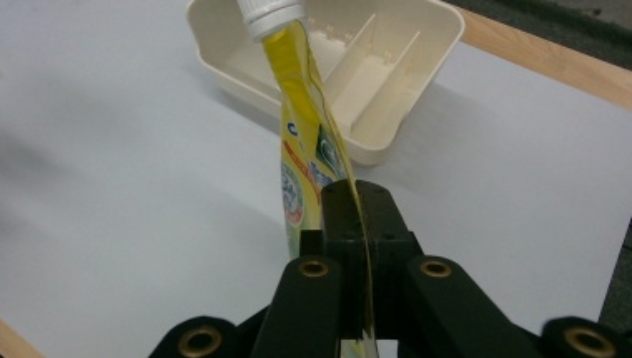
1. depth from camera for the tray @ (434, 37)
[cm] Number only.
34.2
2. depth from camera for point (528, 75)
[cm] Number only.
39.2
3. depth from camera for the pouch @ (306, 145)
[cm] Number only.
13.4
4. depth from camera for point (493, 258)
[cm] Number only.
31.9
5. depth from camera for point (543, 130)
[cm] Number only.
36.5
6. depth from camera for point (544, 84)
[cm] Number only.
38.7
